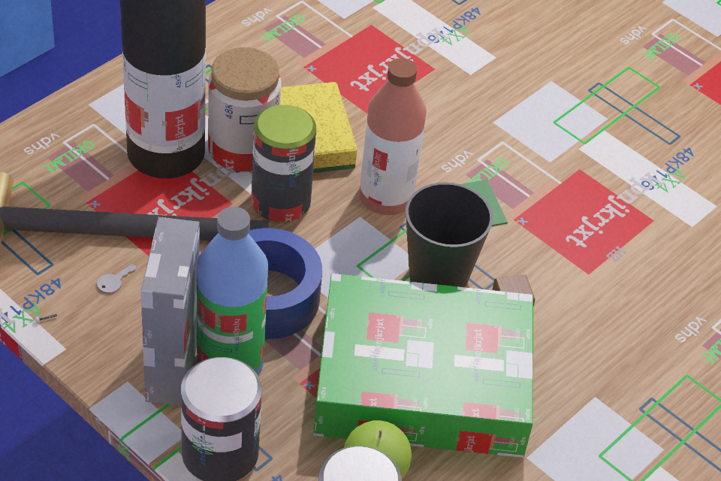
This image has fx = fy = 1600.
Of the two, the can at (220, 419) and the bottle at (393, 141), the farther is the bottle.
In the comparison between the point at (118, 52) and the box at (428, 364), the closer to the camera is the box at (428, 364).
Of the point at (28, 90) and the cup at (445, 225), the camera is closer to the cup at (445, 225).
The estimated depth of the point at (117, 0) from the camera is 3.2 metres.
